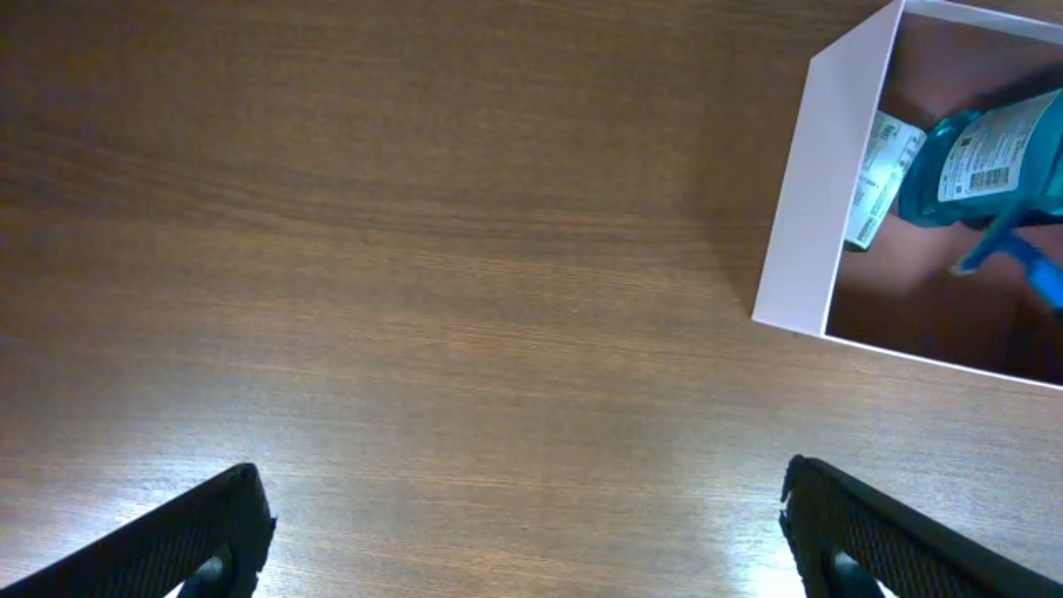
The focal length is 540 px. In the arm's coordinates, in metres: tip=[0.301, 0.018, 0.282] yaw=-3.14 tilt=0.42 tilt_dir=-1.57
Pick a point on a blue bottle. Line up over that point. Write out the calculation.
Blue bottle: at (987, 168)
Where the gripper would land: (531, 332)
Offset right in the image ≈ 0.263 m
Offset up in the image ≈ 0.106 m
Image right, in the arm's axes = (cos(yaw), sin(yaw)) = (cos(-3.14), sin(-3.14)) = (-1.000, -0.002)
Image up, in the arm's axes = (-sin(yaw), cos(yaw)) = (0.002, -1.000)
Move = offset right × image right + offset up × image up = 0.263 × (-1.000, -0.002) + 0.106 × (0.002, -1.000) = (-0.263, -0.107) m
New position = tip + move = (0.301, 0.018) + (-0.263, -0.107) = (0.038, -0.089) m
Length of the move = √((-0.263)² + (-0.107)²) = 0.284 m
Lined up before moving (within 0.02 m)? 0.284 ≥ 0.02, so no
